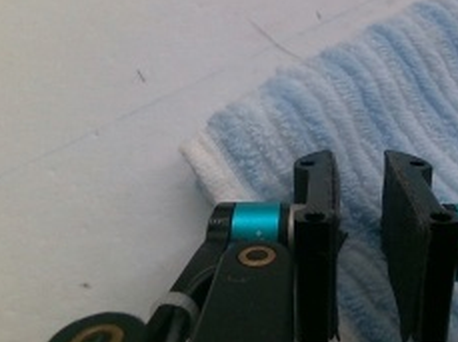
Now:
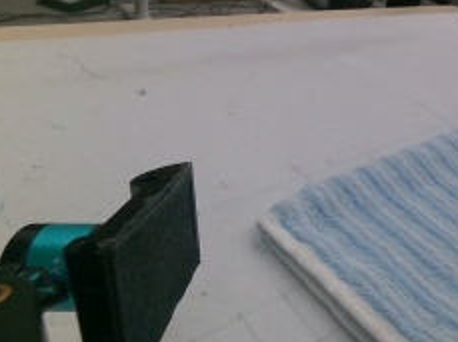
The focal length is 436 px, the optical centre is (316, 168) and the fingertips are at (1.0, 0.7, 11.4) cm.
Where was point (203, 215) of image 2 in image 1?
[102, 133]
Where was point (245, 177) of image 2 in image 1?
[177, 59]
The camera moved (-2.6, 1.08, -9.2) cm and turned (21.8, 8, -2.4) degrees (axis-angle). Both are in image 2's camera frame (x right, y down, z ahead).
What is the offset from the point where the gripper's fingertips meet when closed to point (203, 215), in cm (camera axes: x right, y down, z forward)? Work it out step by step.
In image 1: (102, 133)
Lens distortion: small
Without the rotation = (102, 133) rotated by (-21.8, -8, 2.4) degrees = (7, 296)
Parallax in x = 7 − 203 = -196 px
Pixels from centre = 7 − 316 = -309 px
Depth = (focal length × move right − pixels from centre × move ahead) ÷ parallax = (436 × (-2.6) − (-309) × (-9.2)) ÷ (-196) = (-1133.6 − 2842.8) ÷ (-196) = -3976.4 ÷ (-196) = 20.3 cm
Right of the camera = (x − centre x) × depth ÷ focal length = (203 − 316) × 20.3 ÷ 436 = -5.3 cm
Down from the camera = (y − centre y) × depth ÷ focal length = (215 − 168) × 20.3 ÷ 436 = 2.2 cm
Offset = (right, down, depth) − fingertips = (-5.3, 2.2, 20.3) − (1.0, 0.7, 11.4) = (-6.3, 1.5, 8.9) cm
Between the fingers? no
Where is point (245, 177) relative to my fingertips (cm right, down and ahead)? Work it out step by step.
In image 1: (177, 59)
Lens distortion: small
Without the rotation = (177, 59) rotated by (-21.8, -8, 2.4) degrees = (112, 219)
Parallax in x = 112 − 245 = -133 px
Pixels from centre = 112 − 316 = -204 px
Depth = (focal length × move right − pixels from centre × move ahead) ÷ parallax = (436 × (-2.6) − (-204) × (-9.2)) ÷ (-133) = (-1133.6 − 1876.8) ÷ (-133) = -3010.4 ÷ (-133) = 22.6 cm
Right of the camera = (x − centre x) × depth ÷ focal length = (245 − 316) × 22.6 ÷ 436 = -3.7 cm
Down from the camera = (y − centre y) × depth ÷ focal length = (177 − 168) × 22.6 ÷ 436 = 0.5 cm
Offset = (right, down, depth) − fingertips = (-3.7, 0.5, 22.6) − (1.0, 0.7, 11.4) = (-4.7, -0.2, 11.2) cm
Between the fingers? no
